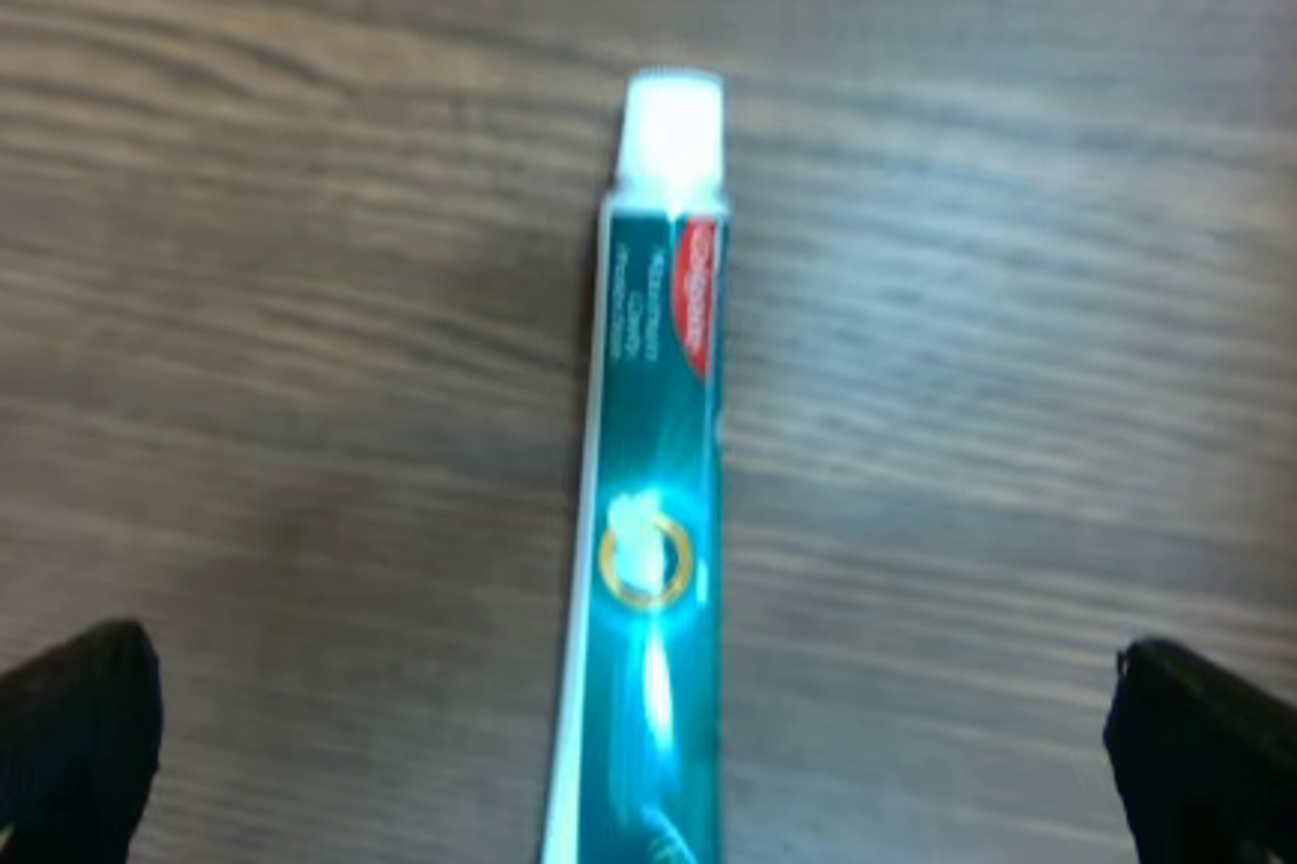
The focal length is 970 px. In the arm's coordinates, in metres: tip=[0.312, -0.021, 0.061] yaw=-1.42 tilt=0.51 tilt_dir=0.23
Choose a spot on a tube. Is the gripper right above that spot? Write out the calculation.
Tube: pixel (635, 739)
Where the gripper would land: (654, 565)
Error right in the image ≈ -0.002 m
Error up in the image ≈ -0.027 m
Image right, in the arm's axes = (cos(yaw), sin(yaw)) = (cos(-1.42), sin(-1.42)) = (0.150, -0.989)
Image up, in the arm's axes = (-sin(yaw), cos(yaw)) = (0.989, 0.150)
Move = error right × image right + error up × image up = -0.002 × (0.150, -0.989) + (-0.027) × (0.989, 0.150) = (-0.027, -0.002) m
Target = tip + move = (0.312, -0.021) + (-0.027, -0.002) = (0.285, -0.023) m
Length of the move = √((-0.027)² + (-0.002)²) = 0.027 m
Lined up (within 0.02 m)? 0.027 ≥ 0.02, so no
